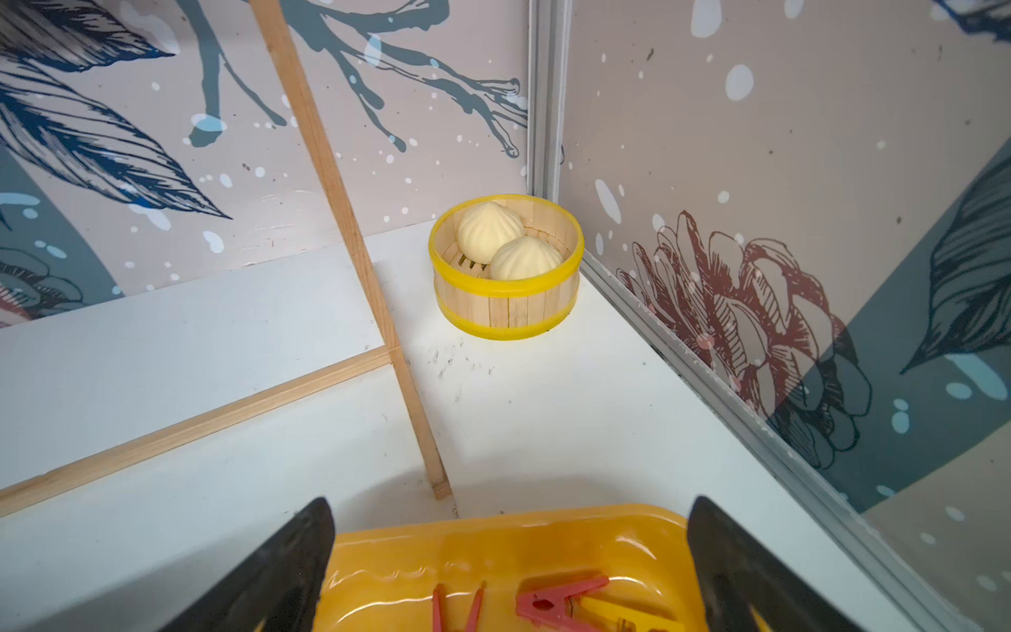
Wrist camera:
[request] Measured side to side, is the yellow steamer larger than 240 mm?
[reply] No
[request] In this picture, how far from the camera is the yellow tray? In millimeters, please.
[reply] 192
